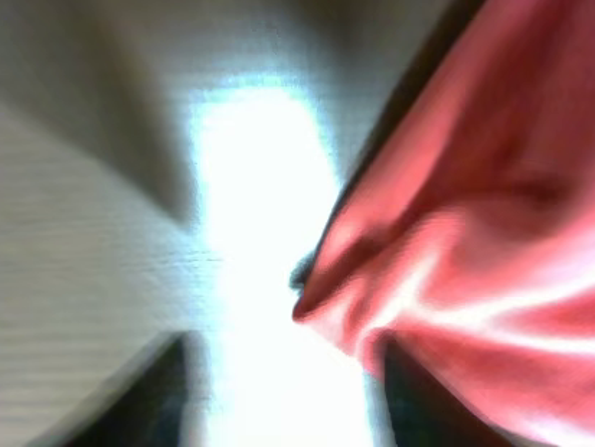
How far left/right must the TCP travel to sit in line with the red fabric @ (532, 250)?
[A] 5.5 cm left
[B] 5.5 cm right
B

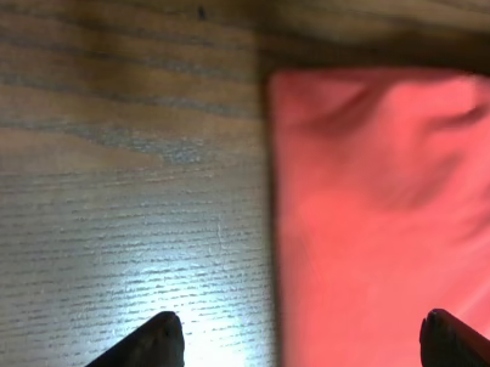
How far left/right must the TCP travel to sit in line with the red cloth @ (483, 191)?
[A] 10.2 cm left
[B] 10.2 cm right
B

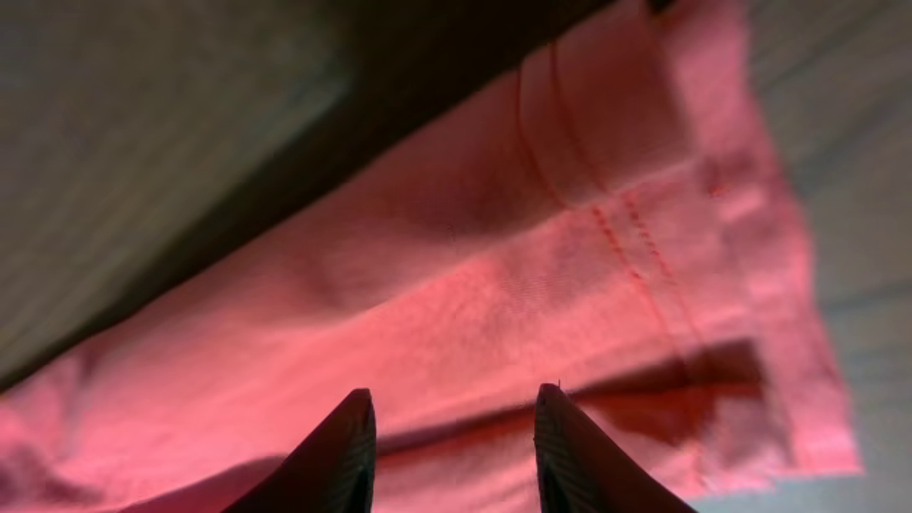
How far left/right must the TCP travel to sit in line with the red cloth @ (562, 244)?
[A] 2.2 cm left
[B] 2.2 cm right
B

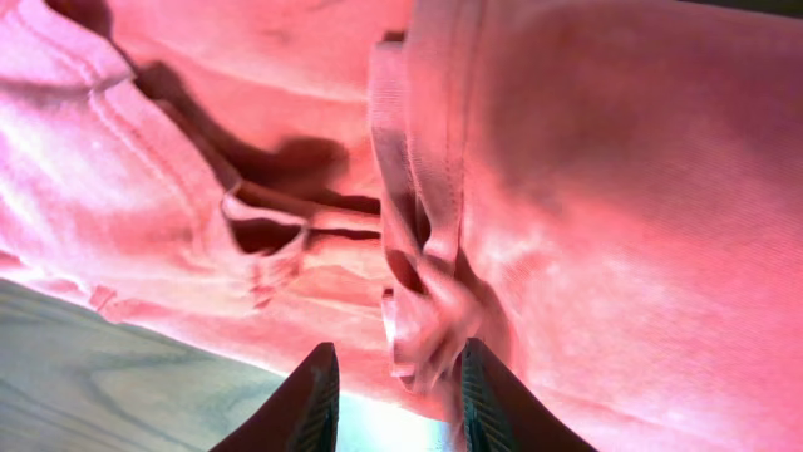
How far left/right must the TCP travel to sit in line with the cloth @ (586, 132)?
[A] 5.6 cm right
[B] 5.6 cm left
A

